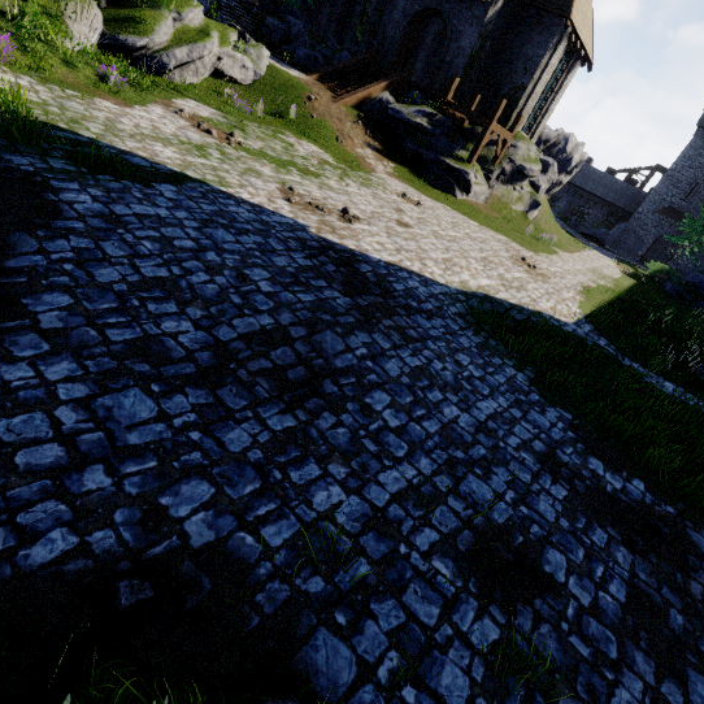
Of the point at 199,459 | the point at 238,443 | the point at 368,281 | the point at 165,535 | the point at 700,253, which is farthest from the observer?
the point at 700,253

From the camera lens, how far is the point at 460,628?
341 cm

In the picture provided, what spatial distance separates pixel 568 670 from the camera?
347 cm

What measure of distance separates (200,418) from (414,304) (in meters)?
5.44

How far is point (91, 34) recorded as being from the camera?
13743mm

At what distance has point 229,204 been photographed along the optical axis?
8243 mm

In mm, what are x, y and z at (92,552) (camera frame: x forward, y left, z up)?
(2810, 1769, -1377)

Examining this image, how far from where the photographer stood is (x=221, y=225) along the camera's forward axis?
7.31m

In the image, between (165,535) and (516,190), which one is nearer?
(165,535)

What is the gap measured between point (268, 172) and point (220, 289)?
686 cm

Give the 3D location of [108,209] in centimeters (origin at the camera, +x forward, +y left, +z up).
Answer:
(622, 354, 205)

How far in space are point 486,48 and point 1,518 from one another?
3088 centimetres

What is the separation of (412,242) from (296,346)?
284 inches

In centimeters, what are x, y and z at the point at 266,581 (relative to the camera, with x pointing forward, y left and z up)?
(314, 66, -177)

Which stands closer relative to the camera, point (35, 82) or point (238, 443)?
point (238, 443)

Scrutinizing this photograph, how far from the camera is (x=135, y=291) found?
17.0 feet

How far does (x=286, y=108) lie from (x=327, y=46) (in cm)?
905

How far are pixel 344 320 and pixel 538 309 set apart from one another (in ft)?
25.6

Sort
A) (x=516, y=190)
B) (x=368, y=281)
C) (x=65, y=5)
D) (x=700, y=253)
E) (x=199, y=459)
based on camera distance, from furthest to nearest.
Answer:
(x=700, y=253) > (x=516, y=190) > (x=65, y=5) > (x=368, y=281) > (x=199, y=459)

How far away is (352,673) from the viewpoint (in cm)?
284

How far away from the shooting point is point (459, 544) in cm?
415

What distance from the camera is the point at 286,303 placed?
624cm

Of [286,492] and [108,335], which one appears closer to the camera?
[286,492]
